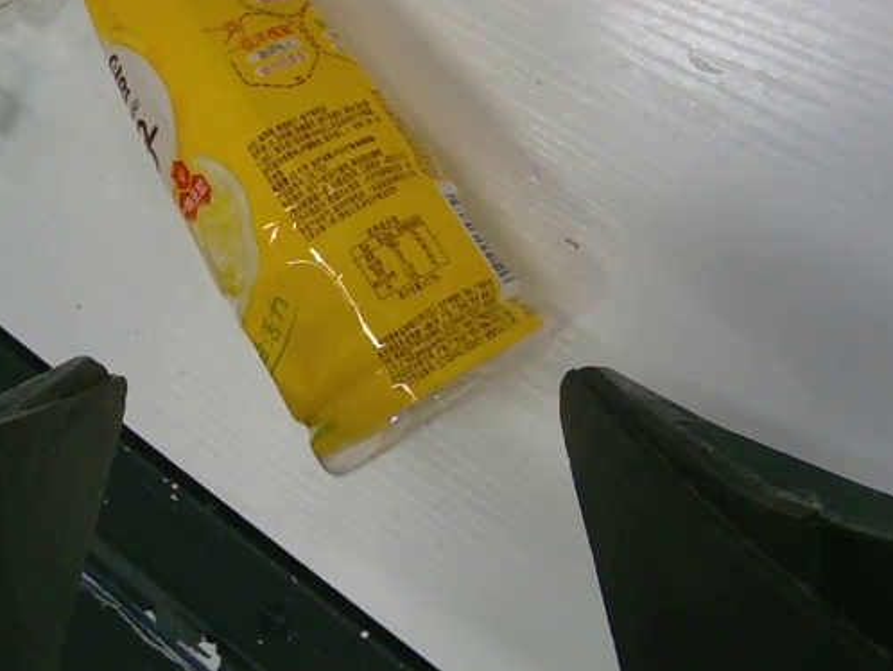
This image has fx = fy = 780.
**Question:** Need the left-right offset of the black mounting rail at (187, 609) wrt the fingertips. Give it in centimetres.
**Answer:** left by 6.1 cm

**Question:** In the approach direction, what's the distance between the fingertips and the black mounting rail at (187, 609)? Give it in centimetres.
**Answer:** 1.2 cm

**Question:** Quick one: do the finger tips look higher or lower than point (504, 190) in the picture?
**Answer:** lower

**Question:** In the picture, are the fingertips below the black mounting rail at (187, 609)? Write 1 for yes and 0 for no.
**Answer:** 0

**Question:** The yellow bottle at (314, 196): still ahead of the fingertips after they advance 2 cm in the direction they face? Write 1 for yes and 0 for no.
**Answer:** 1

